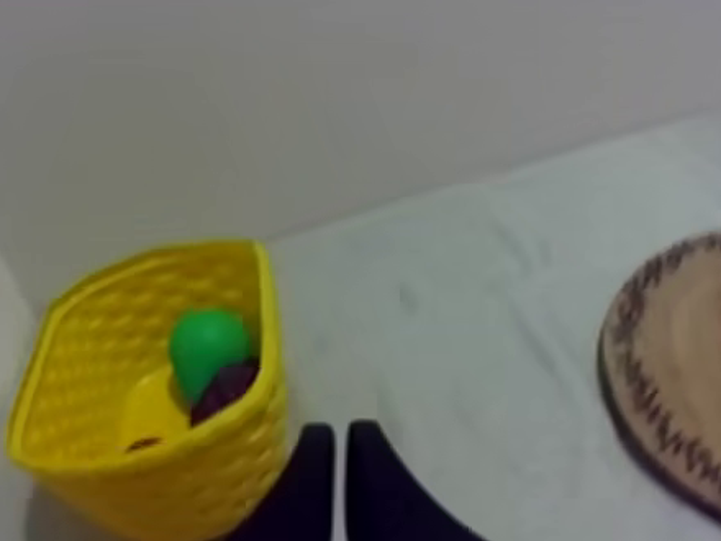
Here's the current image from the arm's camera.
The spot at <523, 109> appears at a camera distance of 25 in.
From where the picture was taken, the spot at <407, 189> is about 27 in away.
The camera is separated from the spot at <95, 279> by 19 in.
